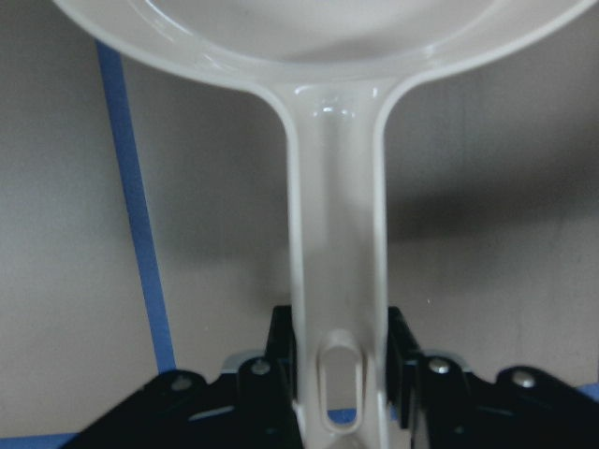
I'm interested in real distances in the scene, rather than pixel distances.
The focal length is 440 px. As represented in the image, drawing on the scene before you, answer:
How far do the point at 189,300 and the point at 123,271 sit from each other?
3.6 centimetres

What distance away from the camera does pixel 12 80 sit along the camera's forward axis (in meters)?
0.20

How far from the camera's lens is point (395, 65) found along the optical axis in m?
0.18

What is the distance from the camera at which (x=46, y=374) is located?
0.23m

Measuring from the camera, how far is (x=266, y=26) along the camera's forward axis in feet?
0.59

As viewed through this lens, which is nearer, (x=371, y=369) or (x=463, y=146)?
(x=371, y=369)

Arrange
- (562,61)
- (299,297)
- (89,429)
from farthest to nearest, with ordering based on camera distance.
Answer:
(562,61), (299,297), (89,429)

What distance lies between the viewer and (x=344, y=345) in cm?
15.5

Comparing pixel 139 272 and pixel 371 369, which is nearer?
pixel 371 369

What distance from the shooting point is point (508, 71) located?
20.2cm

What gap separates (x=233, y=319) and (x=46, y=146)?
0.12 metres

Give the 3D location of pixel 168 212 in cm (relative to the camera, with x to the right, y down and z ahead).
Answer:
(-6.7, -0.5, 21.3)

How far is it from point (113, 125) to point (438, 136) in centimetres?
15.3

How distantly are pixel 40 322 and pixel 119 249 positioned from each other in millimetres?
59

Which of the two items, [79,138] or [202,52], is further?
[79,138]

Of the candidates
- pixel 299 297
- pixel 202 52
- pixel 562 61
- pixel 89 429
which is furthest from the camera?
pixel 562 61

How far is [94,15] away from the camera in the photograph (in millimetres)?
145

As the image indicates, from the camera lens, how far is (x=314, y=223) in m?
0.15

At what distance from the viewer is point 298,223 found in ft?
0.49

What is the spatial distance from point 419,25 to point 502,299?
14.2 centimetres

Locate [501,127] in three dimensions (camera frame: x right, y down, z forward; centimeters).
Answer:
(9.2, -4.6, 20.8)

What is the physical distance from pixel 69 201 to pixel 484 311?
0.22 m

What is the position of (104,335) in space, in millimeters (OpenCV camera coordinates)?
(-105, 58, 227)
